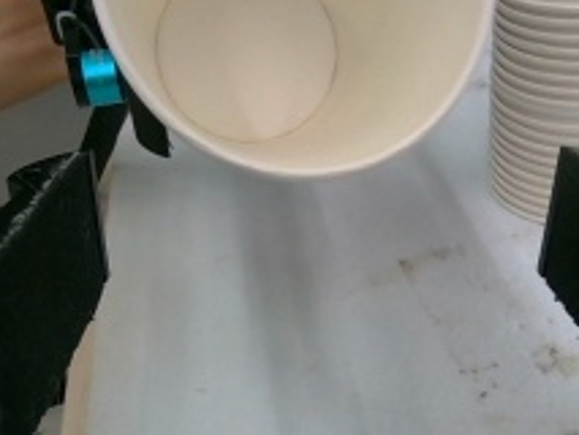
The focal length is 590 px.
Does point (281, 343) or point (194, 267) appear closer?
point (281, 343)

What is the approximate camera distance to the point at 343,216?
29.9cm

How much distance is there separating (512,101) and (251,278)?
0.137m

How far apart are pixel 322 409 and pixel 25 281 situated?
15.5 centimetres

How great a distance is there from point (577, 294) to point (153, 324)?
0.196m

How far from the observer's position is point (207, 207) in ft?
1.066

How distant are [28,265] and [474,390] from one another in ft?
0.566

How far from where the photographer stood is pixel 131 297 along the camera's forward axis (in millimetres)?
276

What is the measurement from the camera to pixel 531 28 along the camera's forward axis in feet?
0.740

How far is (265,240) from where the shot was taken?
0.294 meters

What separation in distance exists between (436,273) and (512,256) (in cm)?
3.4

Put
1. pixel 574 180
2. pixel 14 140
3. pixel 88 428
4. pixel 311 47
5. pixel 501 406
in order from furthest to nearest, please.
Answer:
pixel 14 140 → pixel 88 428 → pixel 501 406 → pixel 311 47 → pixel 574 180

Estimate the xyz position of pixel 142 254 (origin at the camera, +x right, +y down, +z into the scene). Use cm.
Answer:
(-7.5, 1.9, 30.1)

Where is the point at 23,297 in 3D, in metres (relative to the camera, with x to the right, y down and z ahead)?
(-0.035, 0.010, 0.076)

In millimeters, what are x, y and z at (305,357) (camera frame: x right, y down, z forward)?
(6, 55, 232)

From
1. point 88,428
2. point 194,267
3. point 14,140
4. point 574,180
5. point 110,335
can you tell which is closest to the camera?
point 574,180

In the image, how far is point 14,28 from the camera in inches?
13.06

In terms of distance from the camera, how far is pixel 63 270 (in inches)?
3.51

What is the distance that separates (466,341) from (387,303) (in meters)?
0.036

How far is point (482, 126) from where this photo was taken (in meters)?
0.343

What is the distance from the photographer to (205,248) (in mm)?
297

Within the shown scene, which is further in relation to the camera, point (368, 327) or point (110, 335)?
point (110, 335)

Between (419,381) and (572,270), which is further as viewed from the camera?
(419,381)
